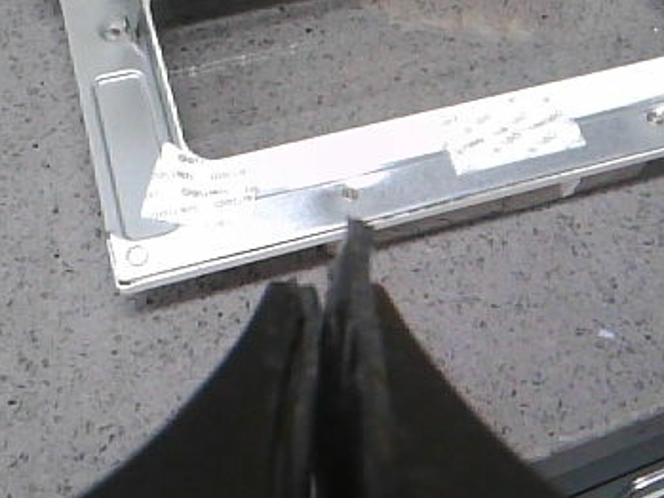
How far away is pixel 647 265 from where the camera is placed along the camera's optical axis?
35.0 cm

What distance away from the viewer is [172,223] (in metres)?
0.31

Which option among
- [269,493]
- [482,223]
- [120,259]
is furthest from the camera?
[482,223]

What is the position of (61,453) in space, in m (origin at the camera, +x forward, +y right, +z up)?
(0.313, -0.087, -0.065)

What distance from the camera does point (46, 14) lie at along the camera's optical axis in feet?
1.33

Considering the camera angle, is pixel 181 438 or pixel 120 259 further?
pixel 120 259

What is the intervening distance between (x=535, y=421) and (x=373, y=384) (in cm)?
24.1

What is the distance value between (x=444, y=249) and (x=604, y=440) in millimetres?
85

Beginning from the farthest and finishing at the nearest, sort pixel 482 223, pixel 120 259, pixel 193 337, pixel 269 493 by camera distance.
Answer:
pixel 482 223 → pixel 193 337 → pixel 120 259 → pixel 269 493

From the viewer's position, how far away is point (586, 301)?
34.2cm

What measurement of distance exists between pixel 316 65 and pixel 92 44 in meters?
0.10

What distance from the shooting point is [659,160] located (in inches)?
14.64

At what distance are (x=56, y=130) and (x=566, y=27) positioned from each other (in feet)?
0.73

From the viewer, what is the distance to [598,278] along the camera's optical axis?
347 millimetres

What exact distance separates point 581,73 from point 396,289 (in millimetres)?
129

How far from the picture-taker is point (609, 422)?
321mm

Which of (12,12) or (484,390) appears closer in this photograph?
(484,390)

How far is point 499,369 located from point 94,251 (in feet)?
0.50

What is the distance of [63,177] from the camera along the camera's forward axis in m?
0.36

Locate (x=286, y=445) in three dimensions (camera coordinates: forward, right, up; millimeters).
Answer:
(86, -4, -17)

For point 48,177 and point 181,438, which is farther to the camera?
point 48,177

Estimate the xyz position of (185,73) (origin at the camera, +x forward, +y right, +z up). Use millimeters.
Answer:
(389, -62, 74)

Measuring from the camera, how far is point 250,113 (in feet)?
1.25
